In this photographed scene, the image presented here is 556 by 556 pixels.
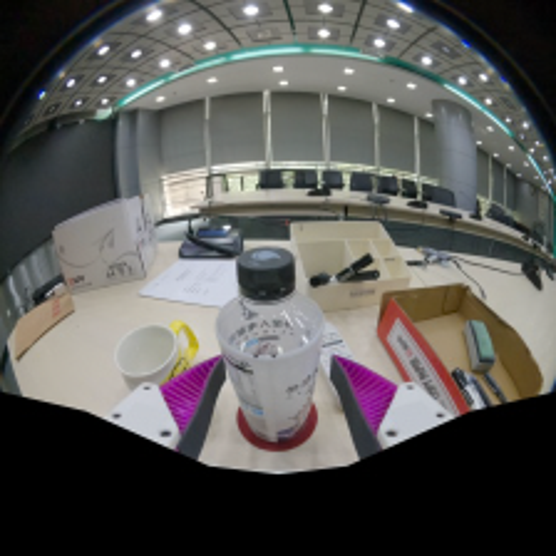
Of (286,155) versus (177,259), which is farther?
(286,155)

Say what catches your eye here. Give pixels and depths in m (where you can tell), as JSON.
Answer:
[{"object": "white box", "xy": [100, 244], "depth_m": 0.420}, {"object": "clear plastic water bottle", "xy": [274, 348]}, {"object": "pale yellow cup", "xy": [155, 353], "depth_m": 0.224}, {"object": "open cardboard box", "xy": [455, 341], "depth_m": 0.270}, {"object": "wooden board", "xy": [348, 259]}]

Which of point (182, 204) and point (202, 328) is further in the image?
point (182, 204)

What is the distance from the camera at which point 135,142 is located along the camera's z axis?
10.043ft

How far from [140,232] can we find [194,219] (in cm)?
447.2

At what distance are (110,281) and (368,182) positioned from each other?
4.909 m

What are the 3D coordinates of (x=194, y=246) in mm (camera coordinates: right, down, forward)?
(-264, -93, 639)

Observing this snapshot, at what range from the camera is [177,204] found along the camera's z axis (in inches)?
188.78

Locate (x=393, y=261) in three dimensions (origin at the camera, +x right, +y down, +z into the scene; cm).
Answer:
(23.8, -3.1, 40.9)

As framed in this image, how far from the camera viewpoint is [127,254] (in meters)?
0.468

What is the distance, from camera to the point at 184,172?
4.411m

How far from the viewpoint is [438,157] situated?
3.027 metres

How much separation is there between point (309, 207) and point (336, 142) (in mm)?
3901

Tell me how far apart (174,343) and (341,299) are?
0.908ft

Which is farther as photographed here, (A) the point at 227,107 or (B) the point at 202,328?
(A) the point at 227,107

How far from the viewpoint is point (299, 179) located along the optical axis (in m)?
4.387

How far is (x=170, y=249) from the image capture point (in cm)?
70.6

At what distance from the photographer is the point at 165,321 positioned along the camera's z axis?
1.181 feet
